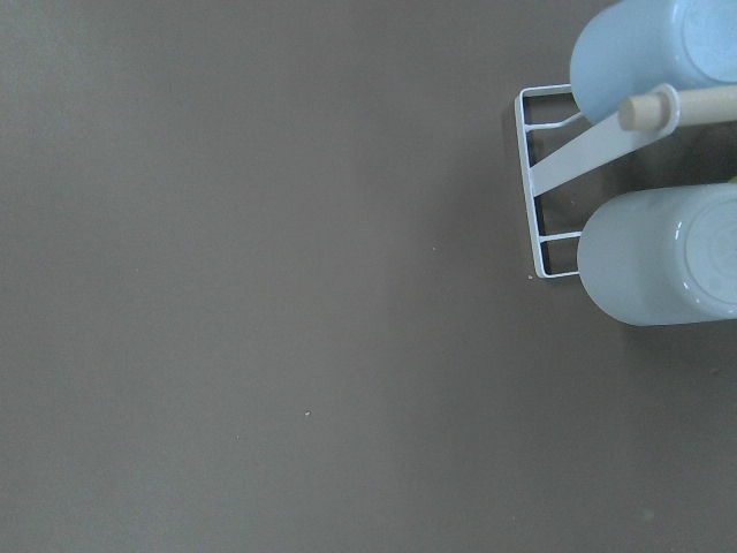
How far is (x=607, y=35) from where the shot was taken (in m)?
0.260

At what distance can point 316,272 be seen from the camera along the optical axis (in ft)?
1.235

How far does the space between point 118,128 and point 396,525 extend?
340 mm

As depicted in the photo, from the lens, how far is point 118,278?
14.77 inches

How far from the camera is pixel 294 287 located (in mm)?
376

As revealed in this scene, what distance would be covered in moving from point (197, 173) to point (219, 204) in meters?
0.027

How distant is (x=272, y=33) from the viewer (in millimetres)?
377

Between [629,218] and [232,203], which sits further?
[232,203]

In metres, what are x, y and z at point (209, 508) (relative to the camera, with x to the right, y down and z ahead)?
(-0.112, 0.160, 0.373)

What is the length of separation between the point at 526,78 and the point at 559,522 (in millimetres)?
313

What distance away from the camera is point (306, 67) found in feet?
1.237

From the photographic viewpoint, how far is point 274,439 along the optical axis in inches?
14.74

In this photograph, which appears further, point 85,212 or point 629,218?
point 85,212

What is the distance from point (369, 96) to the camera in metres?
0.377

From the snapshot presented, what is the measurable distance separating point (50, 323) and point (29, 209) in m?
0.081

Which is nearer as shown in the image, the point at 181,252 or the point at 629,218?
the point at 629,218

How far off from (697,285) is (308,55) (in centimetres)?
28.6

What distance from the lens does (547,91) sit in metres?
0.373

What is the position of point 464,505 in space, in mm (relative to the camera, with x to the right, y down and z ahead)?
(67, 158, 375)

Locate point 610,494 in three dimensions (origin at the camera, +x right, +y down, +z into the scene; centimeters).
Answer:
(17.0, 15.1, 37.6)

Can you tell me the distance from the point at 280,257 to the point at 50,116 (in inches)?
7.46
